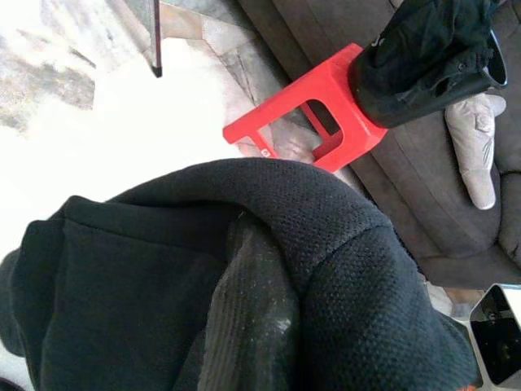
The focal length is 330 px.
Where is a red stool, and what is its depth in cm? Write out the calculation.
Position in the image: (324, 85)
Opposite edges: (288, 86), (341, 166)
Apparent size = √((341 - 288)² + (166 - 86)²) = 96 px
Physical size ≈ 27.0 cm
Distance = focal length · physical size / apparent size = 330 · 27.0 / 96 = 92.8 cm
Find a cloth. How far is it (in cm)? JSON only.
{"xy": [470, 122], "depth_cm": 106.8}
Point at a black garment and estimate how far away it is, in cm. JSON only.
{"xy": [435, 57], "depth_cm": 66.6}
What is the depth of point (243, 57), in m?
1.232
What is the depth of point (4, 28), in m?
0.763
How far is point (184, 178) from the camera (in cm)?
10.2
